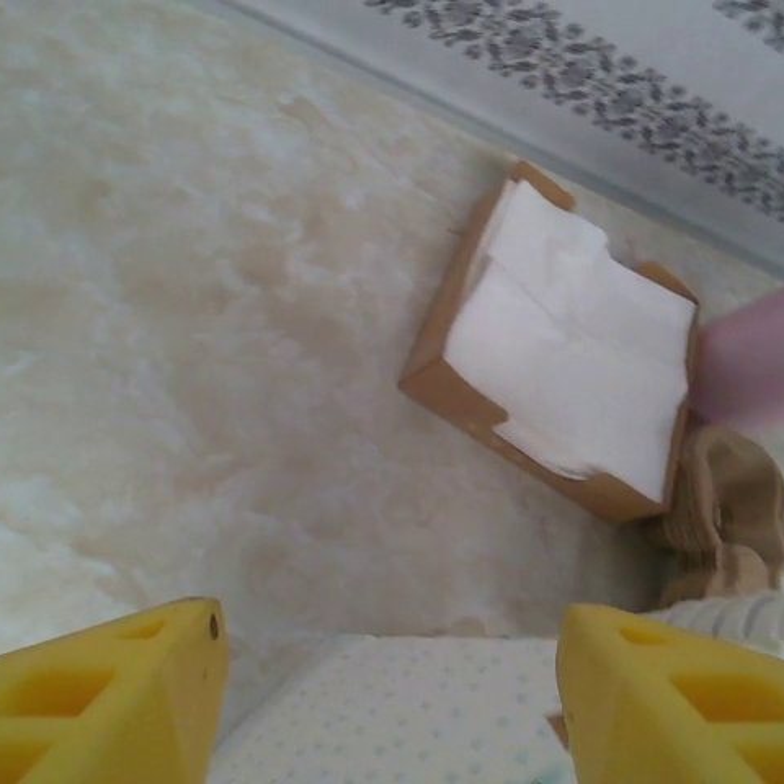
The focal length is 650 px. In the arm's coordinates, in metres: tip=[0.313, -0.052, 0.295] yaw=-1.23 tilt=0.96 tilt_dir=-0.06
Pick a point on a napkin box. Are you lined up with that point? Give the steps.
Napkin box: pixel (428, 379)
Where the gripper would land if lowered vertically: (121, 657)
Error right in the image: about 0.160 m
Error up in the image: about 0.172 m
Image right, in the arm's axes = (cos(yaw), sin(yaw)) = (cos(-1.23), sin(-1.23)) = (0.334, -0.942)
Image up, in the arm's axes = (-sin(yaw), cos(yaw)) = (0.942, 0.334)
Move = error right * image right + error up * image up = 0.160 * (0.334, -0.942) + 0.172 * (0.942, 0.334) = (0.215, -0.093) m
New position = tip + move = (0.313, -0.052) + (0.215, -0.093) = (0.528, -0.145) m
Length of the move = sqrt(0.215^2 + (-0.093)^2) = 0.234 m
Lined up (within 0.02 m)? 0.234 >= 0.02, so no
